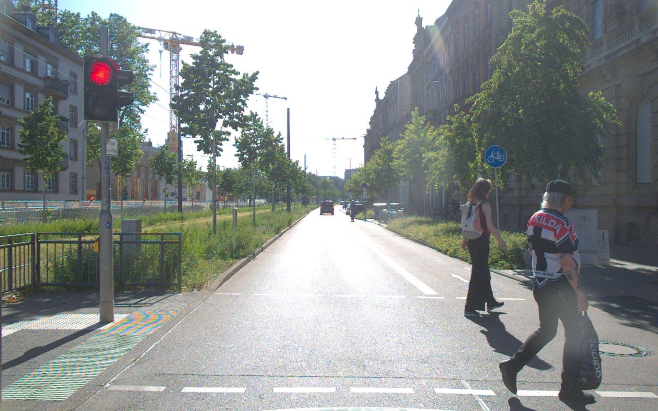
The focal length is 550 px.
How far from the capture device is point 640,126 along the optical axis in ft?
63.5

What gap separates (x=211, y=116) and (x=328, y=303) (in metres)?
10.00

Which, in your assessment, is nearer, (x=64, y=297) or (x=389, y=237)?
(x=64, y=297)

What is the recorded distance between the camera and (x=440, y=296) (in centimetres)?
958

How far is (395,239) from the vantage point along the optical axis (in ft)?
85.8

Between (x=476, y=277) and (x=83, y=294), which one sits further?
(x=83, y=294)

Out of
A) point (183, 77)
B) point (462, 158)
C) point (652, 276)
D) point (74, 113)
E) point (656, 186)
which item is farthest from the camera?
point (74, 113)

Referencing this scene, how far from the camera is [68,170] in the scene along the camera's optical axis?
53.7 m

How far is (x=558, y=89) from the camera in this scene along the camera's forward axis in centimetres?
1586

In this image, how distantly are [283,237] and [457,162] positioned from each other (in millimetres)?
8677

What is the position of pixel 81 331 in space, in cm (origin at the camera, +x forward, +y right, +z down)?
(643, -294, 143)

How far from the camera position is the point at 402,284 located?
35.4 feet

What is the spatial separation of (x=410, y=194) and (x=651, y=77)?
52396mm

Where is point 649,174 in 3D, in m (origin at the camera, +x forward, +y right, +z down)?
(18.79, 10.70, -0.91)

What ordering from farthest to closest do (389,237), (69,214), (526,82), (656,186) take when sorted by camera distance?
(69,214)
(389,237)
(656,186)
(526,82)

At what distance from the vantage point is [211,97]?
16.2 meters

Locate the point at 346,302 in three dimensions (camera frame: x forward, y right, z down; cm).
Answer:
(866, 19, 150)

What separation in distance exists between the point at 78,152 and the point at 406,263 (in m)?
49.4

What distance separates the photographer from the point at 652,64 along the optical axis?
1770cm

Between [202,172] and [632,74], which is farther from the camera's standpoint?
[202,172]

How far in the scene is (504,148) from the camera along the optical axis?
1516 cm

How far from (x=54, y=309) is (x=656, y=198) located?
17.1 meters

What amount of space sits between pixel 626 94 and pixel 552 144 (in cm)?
730
